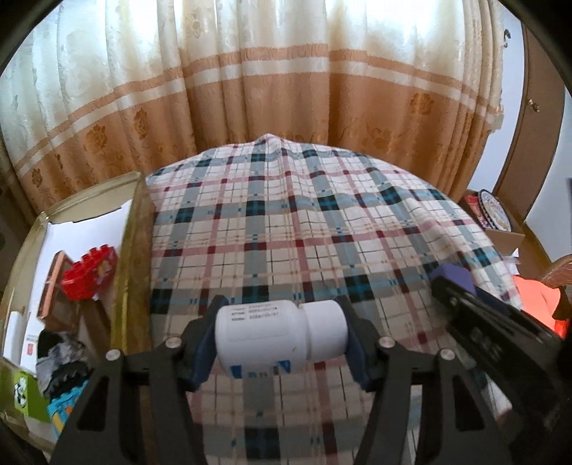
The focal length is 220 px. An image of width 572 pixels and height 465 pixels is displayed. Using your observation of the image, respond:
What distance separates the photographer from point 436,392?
47 mm

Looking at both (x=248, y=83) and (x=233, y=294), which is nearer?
(x=233, y=294)

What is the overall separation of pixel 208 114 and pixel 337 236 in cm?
42.6

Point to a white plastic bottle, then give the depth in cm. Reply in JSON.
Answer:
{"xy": [280, 336], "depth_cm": 8.2}

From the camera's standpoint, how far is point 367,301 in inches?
6.11

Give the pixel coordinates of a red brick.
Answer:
[90,273]

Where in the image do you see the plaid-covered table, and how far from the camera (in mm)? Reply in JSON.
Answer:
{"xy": [286, 222], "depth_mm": 217}

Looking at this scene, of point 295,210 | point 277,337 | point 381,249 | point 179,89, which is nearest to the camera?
point 277,337

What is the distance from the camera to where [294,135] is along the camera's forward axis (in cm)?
46.2

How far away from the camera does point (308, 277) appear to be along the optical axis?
6.84 inches

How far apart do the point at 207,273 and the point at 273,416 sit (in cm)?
12.5

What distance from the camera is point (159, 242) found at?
20.5cm

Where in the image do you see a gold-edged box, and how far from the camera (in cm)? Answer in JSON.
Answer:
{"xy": [134, 229], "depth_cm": 15.6}

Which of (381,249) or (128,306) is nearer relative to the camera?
(128,306)

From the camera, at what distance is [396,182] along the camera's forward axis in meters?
0.249

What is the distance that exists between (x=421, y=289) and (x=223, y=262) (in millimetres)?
175

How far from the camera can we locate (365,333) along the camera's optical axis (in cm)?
8.1

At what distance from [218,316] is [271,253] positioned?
4.24 inches

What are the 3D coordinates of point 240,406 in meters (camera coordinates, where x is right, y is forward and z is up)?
(-0.024, 0.108, -0.102)

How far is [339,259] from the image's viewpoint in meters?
0.184

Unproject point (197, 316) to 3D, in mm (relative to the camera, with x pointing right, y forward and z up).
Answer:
(-63, 153, -55)
